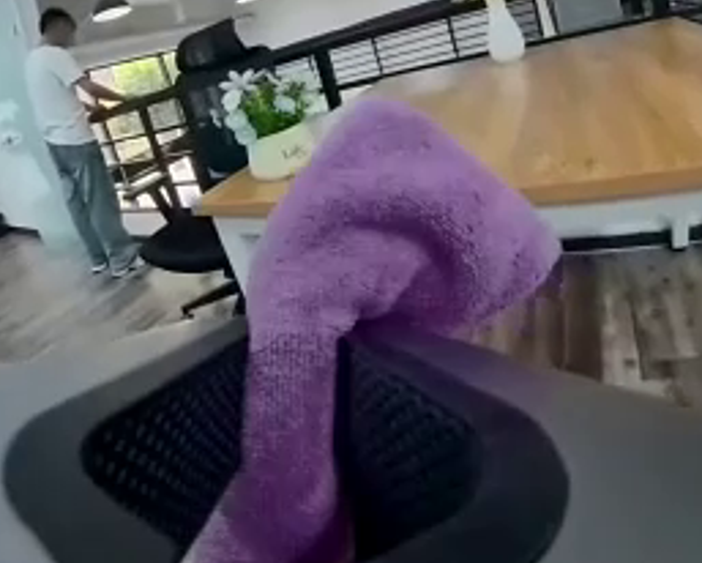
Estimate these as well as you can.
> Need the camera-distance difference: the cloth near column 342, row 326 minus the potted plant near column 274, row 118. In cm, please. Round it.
around -56 cm
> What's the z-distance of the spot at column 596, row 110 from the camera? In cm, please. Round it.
around 56 cm
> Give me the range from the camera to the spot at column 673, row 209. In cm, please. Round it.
around 40 cm
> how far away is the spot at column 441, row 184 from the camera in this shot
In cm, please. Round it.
around 9 cm
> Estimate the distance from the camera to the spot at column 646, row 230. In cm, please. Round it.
around 139 cm
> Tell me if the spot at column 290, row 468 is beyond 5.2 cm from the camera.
yes
